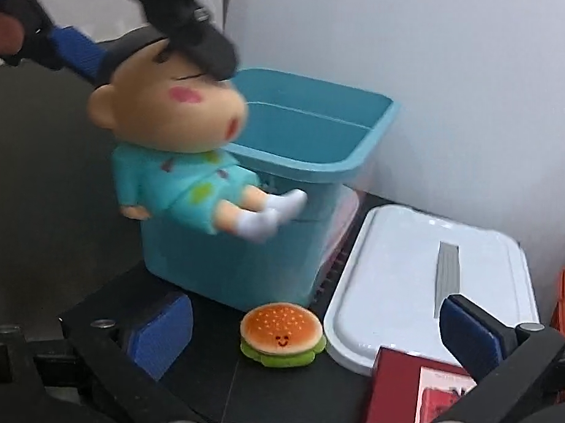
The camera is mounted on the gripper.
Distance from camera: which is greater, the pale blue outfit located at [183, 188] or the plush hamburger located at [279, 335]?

The plush hamburger.

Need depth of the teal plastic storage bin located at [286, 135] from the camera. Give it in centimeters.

51.6 cm.

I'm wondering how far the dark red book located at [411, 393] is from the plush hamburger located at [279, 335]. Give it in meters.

0.090 m.

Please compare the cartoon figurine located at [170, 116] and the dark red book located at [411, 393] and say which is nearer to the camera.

The cartoon figurine.

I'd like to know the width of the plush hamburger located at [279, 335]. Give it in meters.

0.050 m.

